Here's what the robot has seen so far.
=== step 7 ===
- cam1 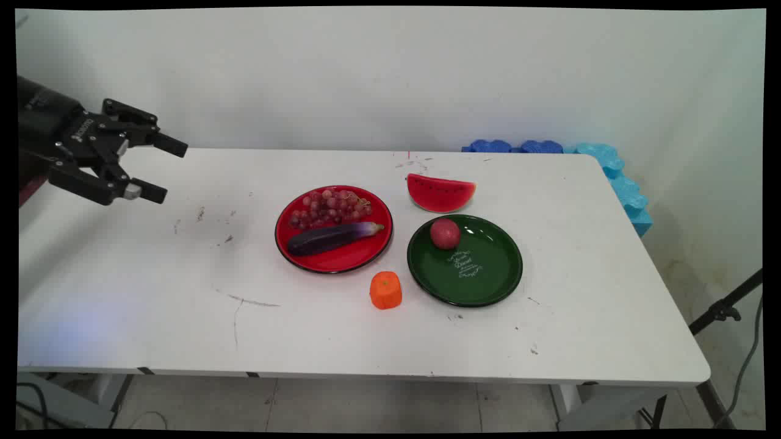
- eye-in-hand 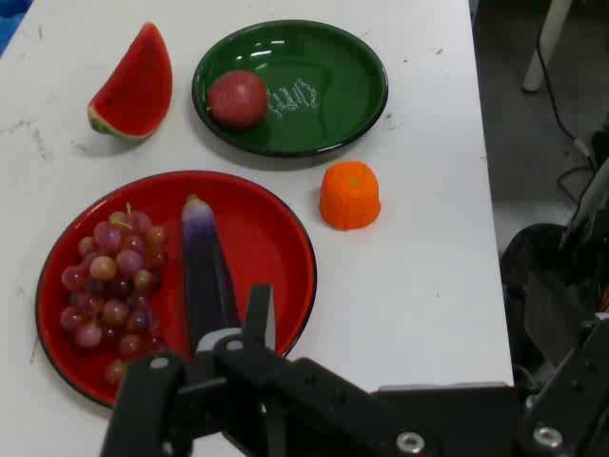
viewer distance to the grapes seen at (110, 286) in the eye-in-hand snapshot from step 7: 47.5 cm.
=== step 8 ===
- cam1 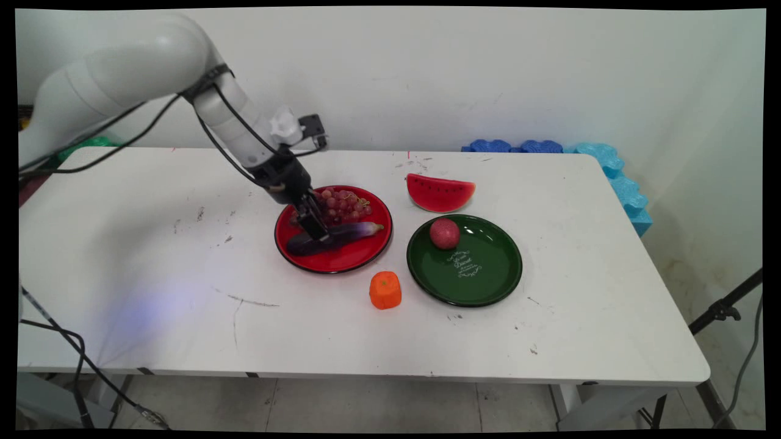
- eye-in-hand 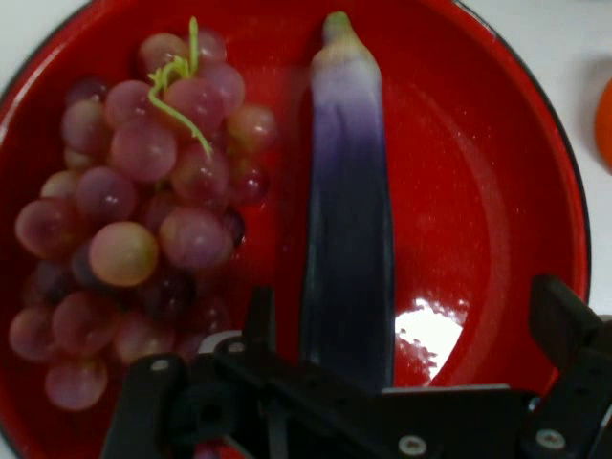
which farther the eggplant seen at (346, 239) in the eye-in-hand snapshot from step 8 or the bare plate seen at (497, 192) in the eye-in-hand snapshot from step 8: The bare plate.
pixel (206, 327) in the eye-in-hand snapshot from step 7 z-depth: 46.4 cm.
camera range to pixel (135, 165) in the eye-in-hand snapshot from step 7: 63.1 cm.
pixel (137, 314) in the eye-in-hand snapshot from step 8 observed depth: 19.9 cm.
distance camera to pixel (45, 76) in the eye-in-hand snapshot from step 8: 22.3 cm.
